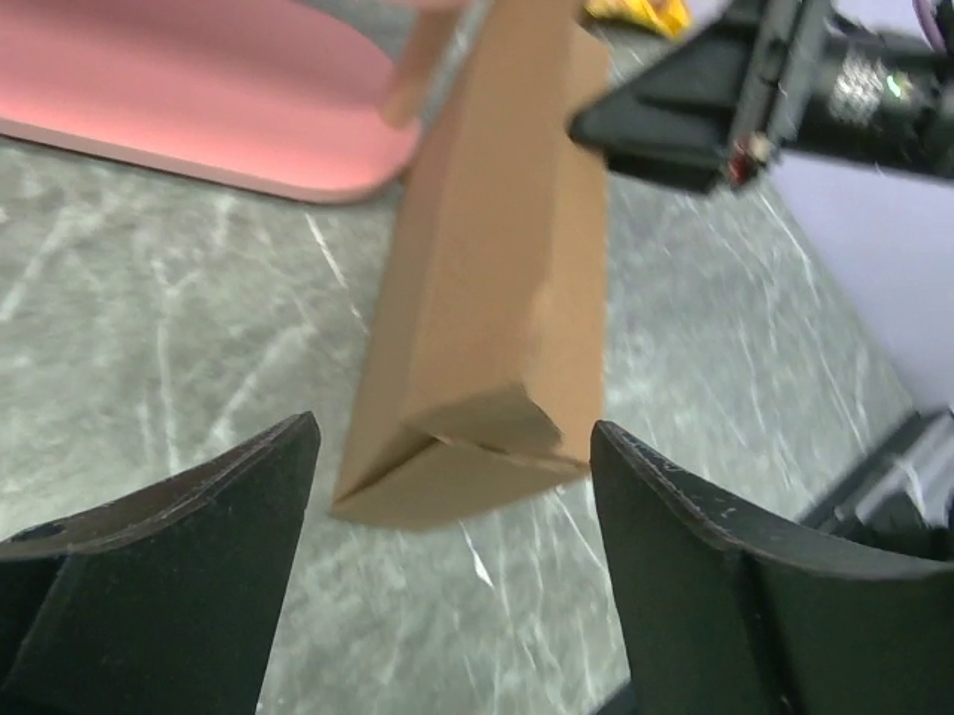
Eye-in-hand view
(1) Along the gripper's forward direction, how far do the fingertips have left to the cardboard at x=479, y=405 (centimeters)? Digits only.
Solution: 3.6
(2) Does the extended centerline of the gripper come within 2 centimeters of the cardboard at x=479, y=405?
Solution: nope
